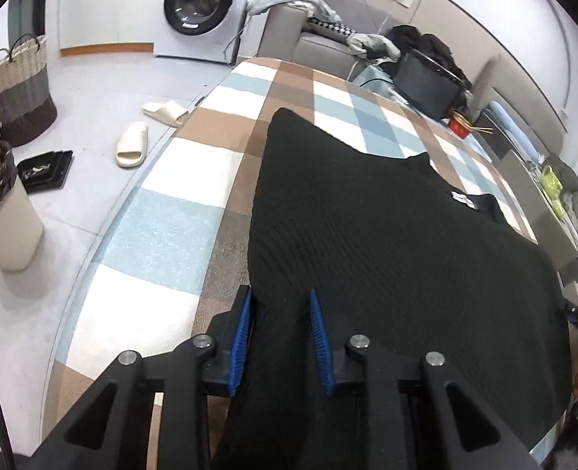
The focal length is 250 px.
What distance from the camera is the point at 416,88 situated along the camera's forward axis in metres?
0.88

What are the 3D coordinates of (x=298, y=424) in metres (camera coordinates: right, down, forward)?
(0.005, 0.084, 0.090)

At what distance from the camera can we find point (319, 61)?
54.05 inches

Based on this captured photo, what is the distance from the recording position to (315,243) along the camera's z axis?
0.16 metres

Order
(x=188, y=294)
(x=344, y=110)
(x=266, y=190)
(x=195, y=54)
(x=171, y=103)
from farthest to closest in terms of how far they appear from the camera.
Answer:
(x=195, y=54), (x=171, y=103), (x=344, y=110), (x=266, y=190), (x=188, y=294)

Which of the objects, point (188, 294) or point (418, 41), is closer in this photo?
point (188, 294)

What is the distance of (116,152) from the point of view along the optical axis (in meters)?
0.80

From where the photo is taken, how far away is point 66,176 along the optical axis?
69.1 cm

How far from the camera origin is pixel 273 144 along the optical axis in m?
0.20

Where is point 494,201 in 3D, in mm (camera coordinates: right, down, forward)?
(359, -56, 333)

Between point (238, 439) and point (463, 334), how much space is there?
174 mm

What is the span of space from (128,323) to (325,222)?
0.14m

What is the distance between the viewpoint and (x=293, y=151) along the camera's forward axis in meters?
0.21

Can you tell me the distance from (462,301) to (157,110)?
4.321ft

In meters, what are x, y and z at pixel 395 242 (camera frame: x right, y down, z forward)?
(0.082, 0.006, 0.185)

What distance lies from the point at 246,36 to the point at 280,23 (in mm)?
395

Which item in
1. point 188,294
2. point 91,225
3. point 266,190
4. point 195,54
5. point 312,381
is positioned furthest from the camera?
point 195,54

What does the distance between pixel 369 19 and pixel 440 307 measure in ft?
8.29

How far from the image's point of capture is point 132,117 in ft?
3.25

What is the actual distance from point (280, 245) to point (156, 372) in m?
0.10

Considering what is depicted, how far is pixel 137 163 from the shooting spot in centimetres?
82.1

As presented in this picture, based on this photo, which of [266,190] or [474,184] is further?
[474,184]

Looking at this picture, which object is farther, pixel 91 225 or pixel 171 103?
pixel 171 103
